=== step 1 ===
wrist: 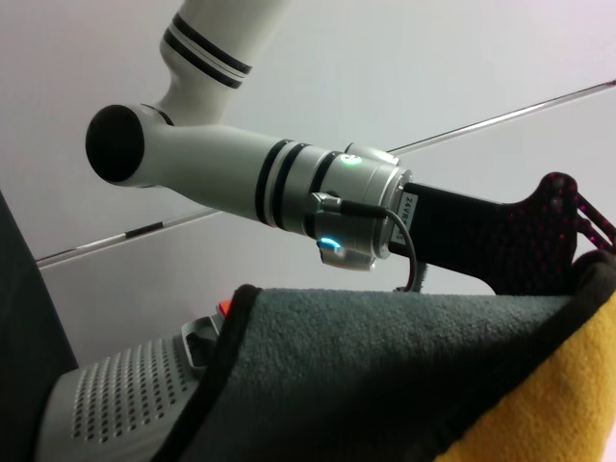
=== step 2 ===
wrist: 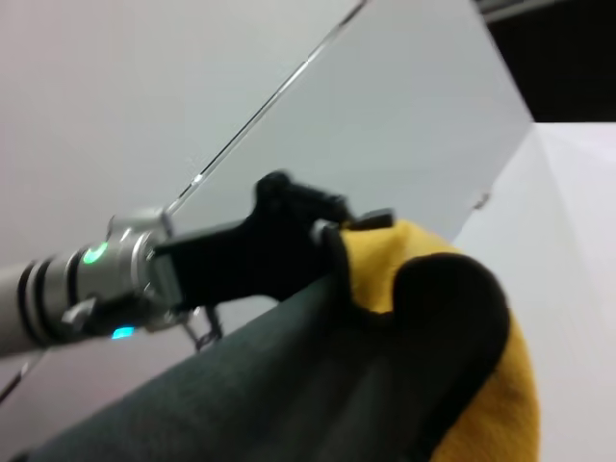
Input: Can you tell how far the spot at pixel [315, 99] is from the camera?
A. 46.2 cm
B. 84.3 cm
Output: B
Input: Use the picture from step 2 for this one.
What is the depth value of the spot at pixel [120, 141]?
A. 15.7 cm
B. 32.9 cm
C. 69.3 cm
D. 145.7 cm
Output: C
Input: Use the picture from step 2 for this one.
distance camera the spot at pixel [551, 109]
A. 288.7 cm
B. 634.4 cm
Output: A
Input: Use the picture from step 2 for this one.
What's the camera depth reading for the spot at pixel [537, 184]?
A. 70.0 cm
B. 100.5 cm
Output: B
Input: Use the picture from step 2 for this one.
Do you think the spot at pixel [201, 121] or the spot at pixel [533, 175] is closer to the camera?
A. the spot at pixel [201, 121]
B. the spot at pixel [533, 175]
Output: A
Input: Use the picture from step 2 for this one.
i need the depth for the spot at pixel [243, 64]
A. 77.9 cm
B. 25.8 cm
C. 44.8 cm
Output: A
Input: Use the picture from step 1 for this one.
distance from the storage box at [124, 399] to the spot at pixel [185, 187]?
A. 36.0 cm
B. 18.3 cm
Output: B
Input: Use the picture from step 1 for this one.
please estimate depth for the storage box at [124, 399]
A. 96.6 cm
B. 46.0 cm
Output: B
